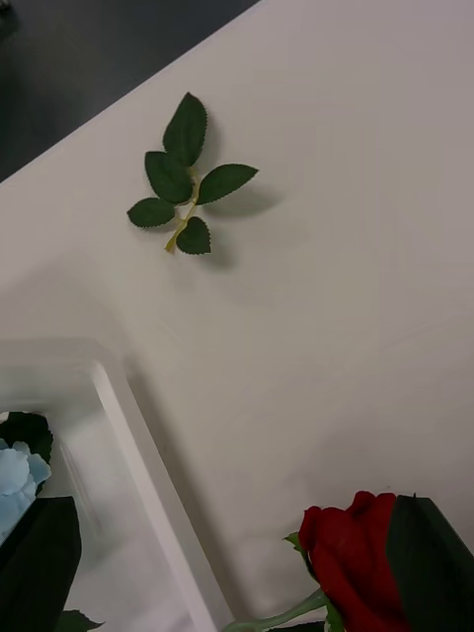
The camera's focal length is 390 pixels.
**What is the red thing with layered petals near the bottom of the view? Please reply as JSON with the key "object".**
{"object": "rose"}

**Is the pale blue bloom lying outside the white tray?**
No, it's inside.

**From this vantage point, how far off is the loose leaf sprig seen at (188, 178)? (in mm) Answer in JSON.**
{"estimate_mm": 319}

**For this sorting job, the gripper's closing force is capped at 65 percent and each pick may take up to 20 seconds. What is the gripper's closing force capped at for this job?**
65 percent

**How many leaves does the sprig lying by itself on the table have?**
Five leaves

